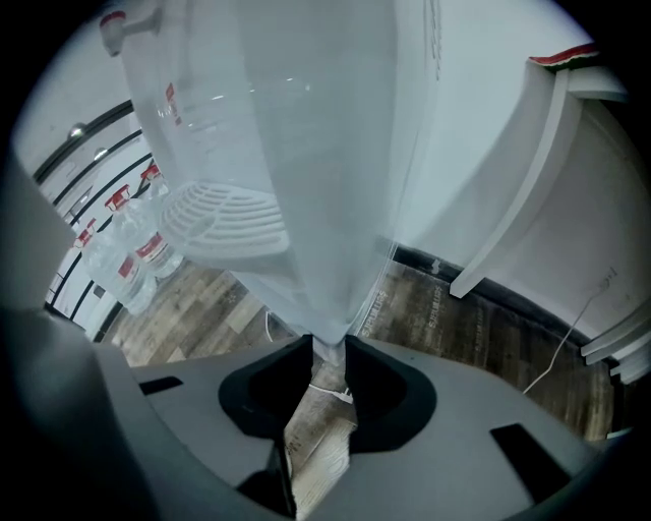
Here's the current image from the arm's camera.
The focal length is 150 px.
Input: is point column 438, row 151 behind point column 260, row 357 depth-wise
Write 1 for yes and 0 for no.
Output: 1
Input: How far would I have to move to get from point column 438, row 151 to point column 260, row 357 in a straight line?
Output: roughly 46.9 cm
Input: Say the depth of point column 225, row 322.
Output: The depth is 47.0 cm.
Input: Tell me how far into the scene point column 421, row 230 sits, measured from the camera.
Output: 42.9 cm, roughly.
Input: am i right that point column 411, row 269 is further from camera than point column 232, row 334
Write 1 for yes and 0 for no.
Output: 1
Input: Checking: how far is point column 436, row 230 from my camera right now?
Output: 40.0 cm, roughly.
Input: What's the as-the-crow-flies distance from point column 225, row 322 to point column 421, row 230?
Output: The distance is about 73.3 cm.
